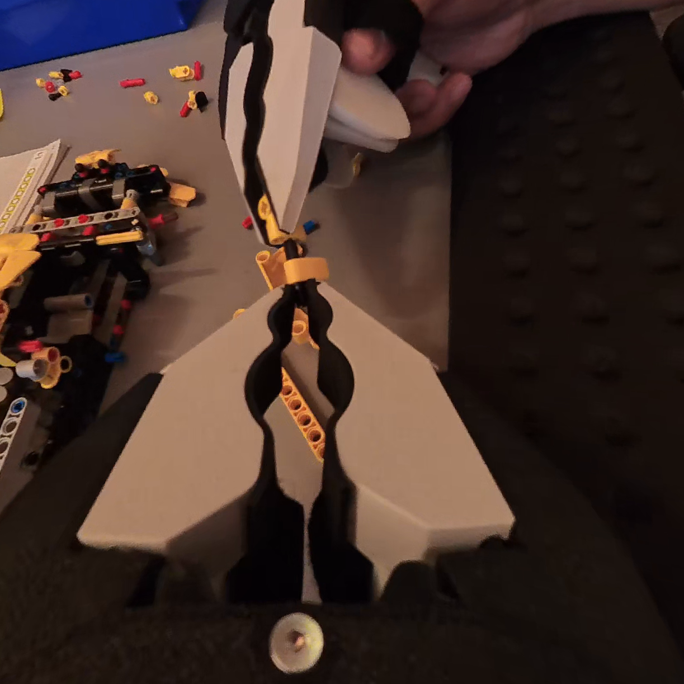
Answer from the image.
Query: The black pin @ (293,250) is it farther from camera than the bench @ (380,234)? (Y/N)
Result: N
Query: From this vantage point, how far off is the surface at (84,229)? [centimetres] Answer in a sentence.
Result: The surface at (84,229) appears at a camera distance of 24.3 cm.
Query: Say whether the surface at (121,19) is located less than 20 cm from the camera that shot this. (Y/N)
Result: N
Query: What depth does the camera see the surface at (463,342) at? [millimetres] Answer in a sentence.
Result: In camera coordinates, the surface at (463,342) has a depth of 177 mm.
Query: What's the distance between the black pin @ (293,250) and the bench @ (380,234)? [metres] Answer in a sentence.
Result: The straight-line distance between the black pin @ (293,250) and the bench @ (380,234) is 0.089 m.
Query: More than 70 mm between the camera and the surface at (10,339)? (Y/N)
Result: Y
